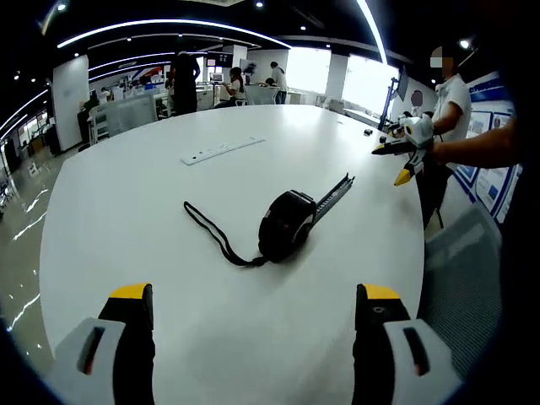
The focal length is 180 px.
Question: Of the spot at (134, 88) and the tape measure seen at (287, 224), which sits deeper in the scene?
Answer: My answer is the spot at (134, 88).

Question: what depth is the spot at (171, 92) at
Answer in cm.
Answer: Maybe 223.1 centimetres.

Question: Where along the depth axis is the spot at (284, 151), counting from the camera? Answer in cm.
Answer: The camera is 53.8 centimetres from the spot at (284, 151).

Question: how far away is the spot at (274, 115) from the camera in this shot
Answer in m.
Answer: Estimated at 1.004 metres.

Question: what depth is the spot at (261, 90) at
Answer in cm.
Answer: The camera is 145.8 centimetres from the spot at (261, 90).

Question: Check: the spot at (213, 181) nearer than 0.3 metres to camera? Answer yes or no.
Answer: no

